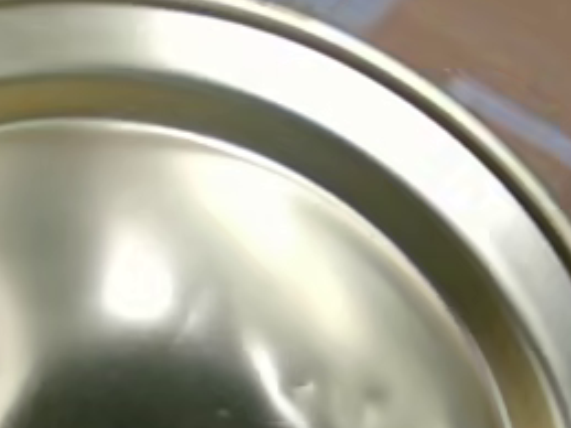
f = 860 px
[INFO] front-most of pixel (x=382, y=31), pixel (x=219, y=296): pixel (x=219, y=296)
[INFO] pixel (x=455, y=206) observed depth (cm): 14.8
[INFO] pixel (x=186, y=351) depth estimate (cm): 14.3
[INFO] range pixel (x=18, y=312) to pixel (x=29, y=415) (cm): 1.8
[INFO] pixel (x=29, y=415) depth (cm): 14.0
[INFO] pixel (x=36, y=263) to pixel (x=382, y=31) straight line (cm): 37.3
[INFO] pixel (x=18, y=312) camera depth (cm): 14.1
